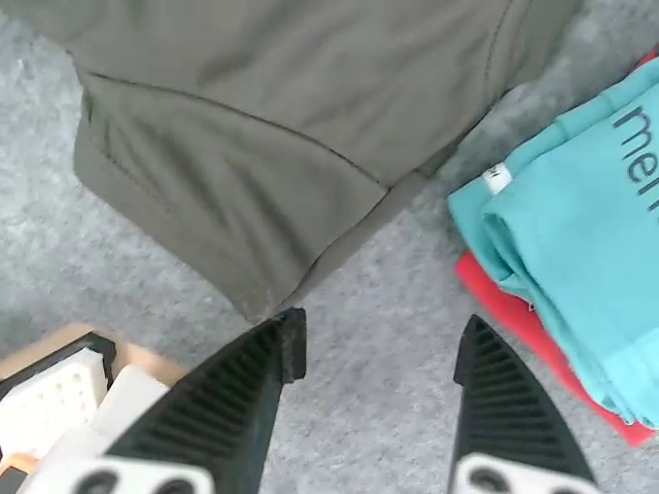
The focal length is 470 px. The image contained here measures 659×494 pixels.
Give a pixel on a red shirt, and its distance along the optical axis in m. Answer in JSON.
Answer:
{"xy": [515, 309], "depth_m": 0.219}

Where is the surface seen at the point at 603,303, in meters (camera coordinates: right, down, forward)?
(0.121, 0.026, 0.204)

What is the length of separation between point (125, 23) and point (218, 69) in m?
0.041

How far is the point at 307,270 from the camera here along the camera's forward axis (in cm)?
23.7

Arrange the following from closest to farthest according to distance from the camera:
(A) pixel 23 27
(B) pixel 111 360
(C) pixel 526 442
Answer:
(C) pixel 526 442 → (A) pixel 23 27 → (B) pixel 111 360

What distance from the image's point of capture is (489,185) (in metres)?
0.200

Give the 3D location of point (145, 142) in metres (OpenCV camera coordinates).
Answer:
(-0.081, -0.045, 0.210)

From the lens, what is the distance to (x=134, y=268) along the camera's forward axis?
22.9cm

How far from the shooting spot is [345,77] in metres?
0.209

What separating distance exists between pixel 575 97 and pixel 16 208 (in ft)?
0.861

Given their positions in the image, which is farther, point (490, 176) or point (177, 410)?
point (490, 176)

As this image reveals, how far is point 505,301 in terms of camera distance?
21.9 centimetres

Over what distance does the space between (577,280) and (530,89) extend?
0.293 feet

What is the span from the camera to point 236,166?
8.55 inches

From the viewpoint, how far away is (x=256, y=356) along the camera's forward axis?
0.113 m

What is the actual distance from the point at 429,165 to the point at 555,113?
6.2 centimetres

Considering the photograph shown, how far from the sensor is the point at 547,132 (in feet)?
0.637

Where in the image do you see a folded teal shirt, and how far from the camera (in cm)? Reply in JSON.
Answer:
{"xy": [577, 237], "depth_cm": 19.7}

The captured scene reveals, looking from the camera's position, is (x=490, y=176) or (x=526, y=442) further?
(x=490, y=176)
